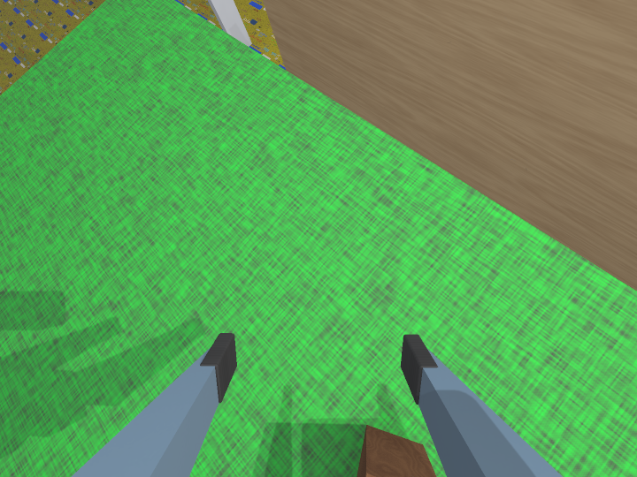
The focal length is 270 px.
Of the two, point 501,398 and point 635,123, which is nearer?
point 501,398

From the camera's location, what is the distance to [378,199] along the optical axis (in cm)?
27.7

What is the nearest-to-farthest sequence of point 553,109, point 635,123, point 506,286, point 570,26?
point 506,286 < point 570,26 < point 635,123 < point 553,109

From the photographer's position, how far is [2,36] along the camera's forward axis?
173.4 centimetres

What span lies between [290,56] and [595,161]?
2.431ft

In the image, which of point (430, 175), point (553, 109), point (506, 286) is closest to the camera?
point (506, 286)

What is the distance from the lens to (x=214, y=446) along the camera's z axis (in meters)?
0.242

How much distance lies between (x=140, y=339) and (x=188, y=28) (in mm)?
438

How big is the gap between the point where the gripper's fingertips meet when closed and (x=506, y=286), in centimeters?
21.0

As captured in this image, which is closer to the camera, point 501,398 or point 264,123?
point 501,398

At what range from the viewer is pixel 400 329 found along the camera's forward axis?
0.241m

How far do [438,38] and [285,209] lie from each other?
38.6 cm

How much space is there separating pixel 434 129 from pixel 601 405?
1.742 ft

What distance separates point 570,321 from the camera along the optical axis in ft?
0.724

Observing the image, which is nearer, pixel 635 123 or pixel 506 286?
pixel 506 286

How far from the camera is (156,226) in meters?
0.316

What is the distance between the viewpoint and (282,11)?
25.05 inches

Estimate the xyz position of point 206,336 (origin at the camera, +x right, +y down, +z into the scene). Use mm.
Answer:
(-114, 100, 271)

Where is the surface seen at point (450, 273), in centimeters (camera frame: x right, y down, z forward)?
(12.2, 3.2, 24.6)

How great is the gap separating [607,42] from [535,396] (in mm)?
379

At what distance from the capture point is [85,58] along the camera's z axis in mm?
424

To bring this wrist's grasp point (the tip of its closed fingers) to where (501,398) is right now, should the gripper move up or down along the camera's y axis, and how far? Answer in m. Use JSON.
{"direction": "down", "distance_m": 0.084}

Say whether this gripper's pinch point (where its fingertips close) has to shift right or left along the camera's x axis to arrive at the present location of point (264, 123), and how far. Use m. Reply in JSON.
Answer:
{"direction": "left", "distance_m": 0.067}

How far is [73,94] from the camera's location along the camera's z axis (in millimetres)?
406

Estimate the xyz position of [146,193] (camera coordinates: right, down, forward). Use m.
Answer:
(-0.214, -0.056, 0.332)

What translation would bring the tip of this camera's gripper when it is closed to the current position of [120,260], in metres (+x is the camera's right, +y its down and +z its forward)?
(-0.232, -0.020, 0.205)

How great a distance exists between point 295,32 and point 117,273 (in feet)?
2.243
